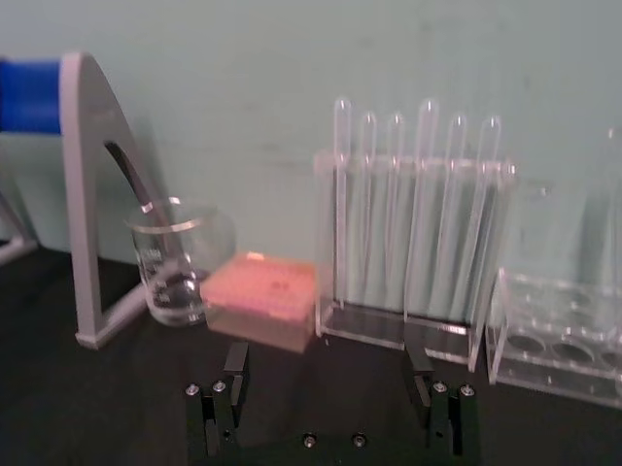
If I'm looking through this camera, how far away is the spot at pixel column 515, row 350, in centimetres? I'd say 33.1cm.
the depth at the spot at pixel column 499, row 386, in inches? Roughly 12.8in.
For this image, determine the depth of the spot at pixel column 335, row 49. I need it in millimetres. I'd say 342mm.
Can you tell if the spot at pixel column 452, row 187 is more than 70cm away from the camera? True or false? False.
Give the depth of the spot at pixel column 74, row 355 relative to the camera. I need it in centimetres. The camera is 37.2cm from the spot at pixel column 74, row 355.
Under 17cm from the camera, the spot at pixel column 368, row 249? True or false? False.
